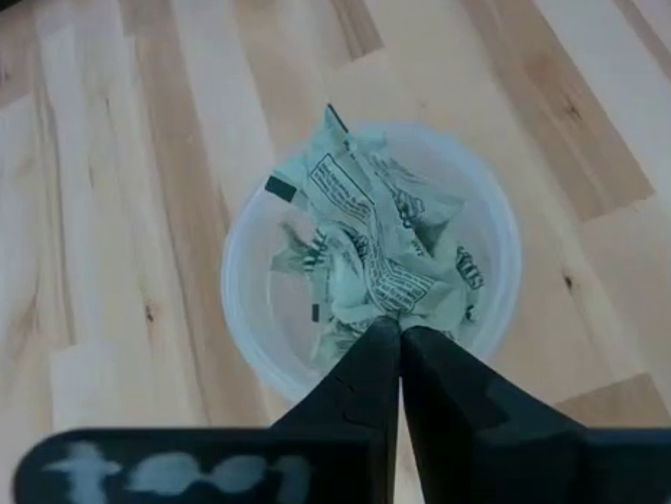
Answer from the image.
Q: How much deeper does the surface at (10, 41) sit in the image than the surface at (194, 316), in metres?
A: 0.136m.
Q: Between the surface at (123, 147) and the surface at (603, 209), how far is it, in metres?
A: 0.304m.
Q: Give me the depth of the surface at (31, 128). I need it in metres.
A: 0.368m.
